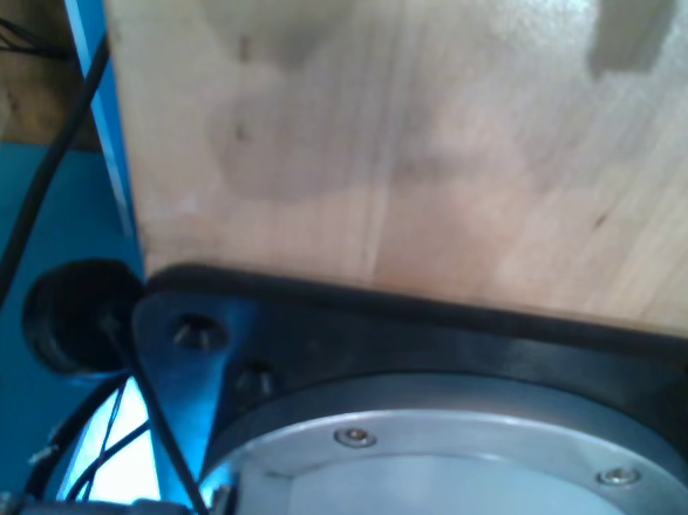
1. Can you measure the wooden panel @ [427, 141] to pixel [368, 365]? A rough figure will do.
5 cm
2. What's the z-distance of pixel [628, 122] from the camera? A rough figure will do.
10 cm
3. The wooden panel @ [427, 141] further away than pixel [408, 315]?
nope
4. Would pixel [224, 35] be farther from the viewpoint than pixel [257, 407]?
nope
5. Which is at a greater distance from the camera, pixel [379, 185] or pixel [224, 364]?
pixel [224, 364]
